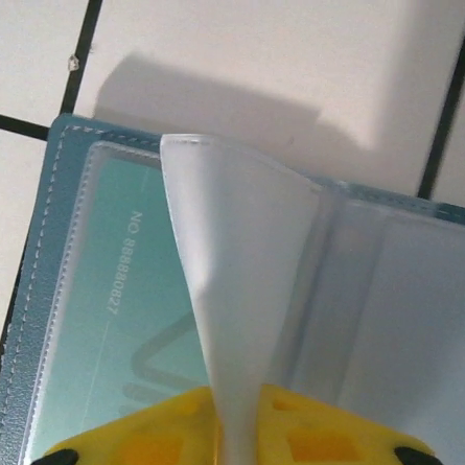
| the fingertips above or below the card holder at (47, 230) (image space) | Below. |
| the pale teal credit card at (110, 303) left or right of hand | Left. |
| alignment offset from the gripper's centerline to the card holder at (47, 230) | Left: 5 centimeters / up: 3 centimeters. |
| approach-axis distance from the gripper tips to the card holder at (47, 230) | 3 centimeters. |
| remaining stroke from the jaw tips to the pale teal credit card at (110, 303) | 2 centimeters. |
